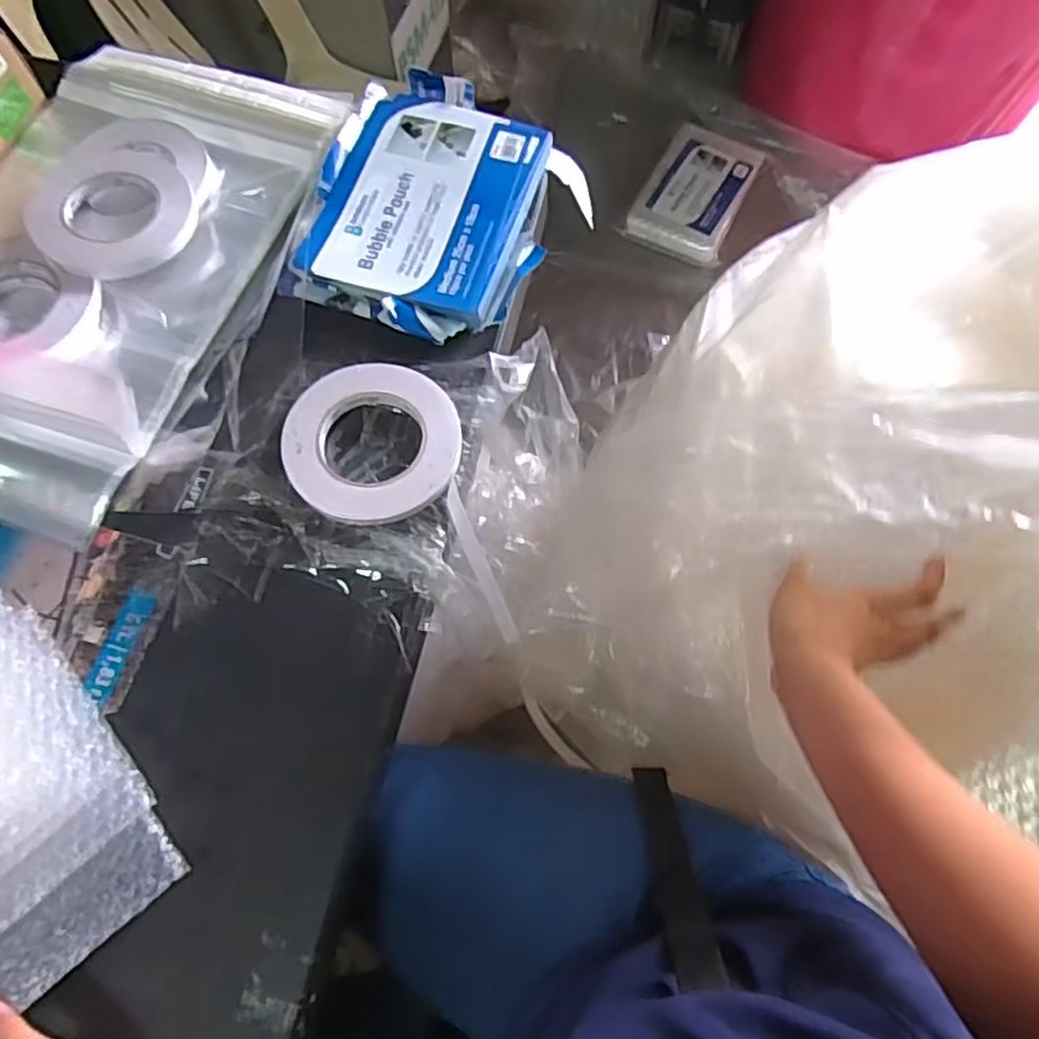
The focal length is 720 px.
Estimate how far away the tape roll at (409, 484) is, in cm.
54.4
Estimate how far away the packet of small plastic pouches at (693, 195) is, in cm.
151.4
